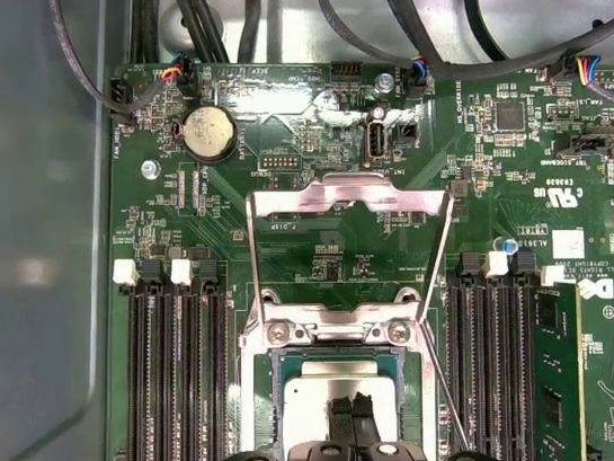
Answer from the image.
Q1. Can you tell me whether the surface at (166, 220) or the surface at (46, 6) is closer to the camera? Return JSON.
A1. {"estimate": "surface at (46, 6)"}

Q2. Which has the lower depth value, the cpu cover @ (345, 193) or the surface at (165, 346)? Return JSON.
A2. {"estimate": "cpu cover @ (345, 193)"}

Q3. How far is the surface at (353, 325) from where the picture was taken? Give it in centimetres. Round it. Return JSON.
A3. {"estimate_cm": 17}

